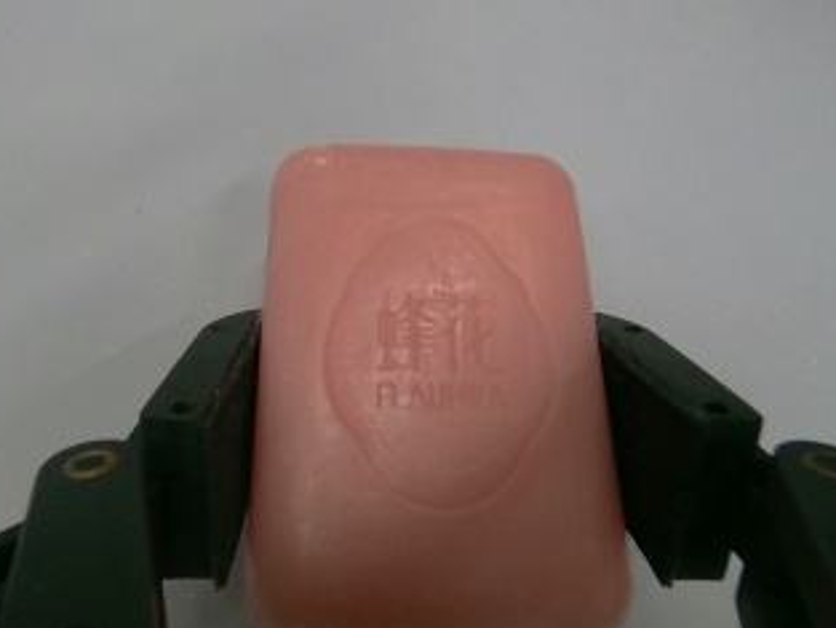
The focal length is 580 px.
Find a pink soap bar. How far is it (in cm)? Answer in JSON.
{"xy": [439, 533], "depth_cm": 7.3}
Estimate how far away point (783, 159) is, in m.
0.136
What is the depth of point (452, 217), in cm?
8.7
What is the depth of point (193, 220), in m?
0.122
